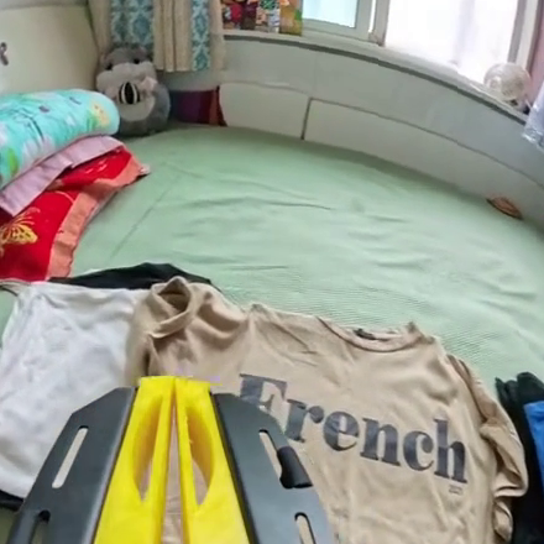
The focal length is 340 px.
In three-dimensional space, how far apart are the point at (296, 296) and the point at (377, 236)? Use cm. Tell me briefly.
Answer:
Around 39.5 centimeters.
I need to know: is the point at (267, 288) nearer the camera than the point at (408, 488) is? Answer yes or no.
Answer:
no
For this image, determine the depth of the point at (298, 171). Use cm. Tell me briefly.
Answer:
119.8 centimeters, roughly.
I want to know how far the point at (377, 236) is from the camera. Use cm. Tell me briefly.
Answer:
It's about 92.4 centimeters away.
What's the depth to the point at (182, 328)? Use cm. Tell me briefly.
Answer:
It's 43.1 centimeters away.
In this picture, how far from the camera is the point at (296, 296)? Use cm. Tell me briefly.
Answer:
Roughly 63.8 centimeters.
Depth reading at the point at (123, 292)? Use cm. Tell me briefly.
Answer:
The depth is 46.2 centimeters.
